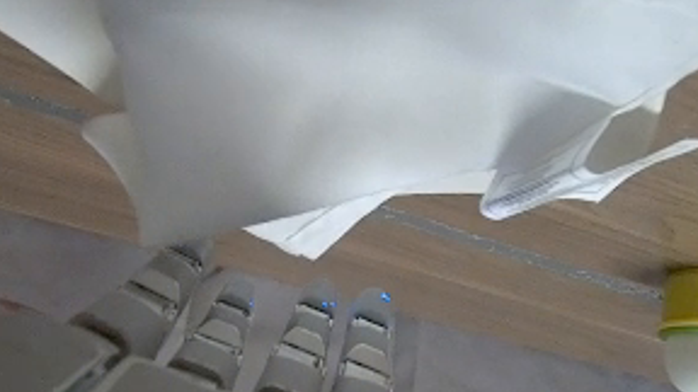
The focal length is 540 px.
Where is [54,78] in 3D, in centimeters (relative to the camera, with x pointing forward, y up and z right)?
(26.5, 5.3, -14.6)

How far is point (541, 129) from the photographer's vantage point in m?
0.19

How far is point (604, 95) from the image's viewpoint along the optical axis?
0.17 meters

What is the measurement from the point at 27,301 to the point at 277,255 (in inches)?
9.12

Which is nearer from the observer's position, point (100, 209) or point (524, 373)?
point (100, 209)

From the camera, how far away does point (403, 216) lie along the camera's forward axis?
35.5 centimetres

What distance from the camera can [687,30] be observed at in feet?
0.47

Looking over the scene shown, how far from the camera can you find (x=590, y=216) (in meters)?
0.31

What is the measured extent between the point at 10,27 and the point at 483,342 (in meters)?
0.59

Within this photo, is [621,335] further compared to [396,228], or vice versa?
[621,335]

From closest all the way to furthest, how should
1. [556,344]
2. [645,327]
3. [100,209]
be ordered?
[100,209] < [645,327] < [556,344]

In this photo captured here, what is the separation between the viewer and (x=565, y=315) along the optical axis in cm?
51.5

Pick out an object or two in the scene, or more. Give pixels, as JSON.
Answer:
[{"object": "cloth", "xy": [355, 8]}]

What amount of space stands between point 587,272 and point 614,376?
42.7cm

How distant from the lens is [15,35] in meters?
0.20

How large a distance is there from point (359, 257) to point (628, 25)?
0.32m

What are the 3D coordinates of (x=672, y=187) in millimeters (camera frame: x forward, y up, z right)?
(270, 2, 153)

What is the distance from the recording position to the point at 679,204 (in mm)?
285
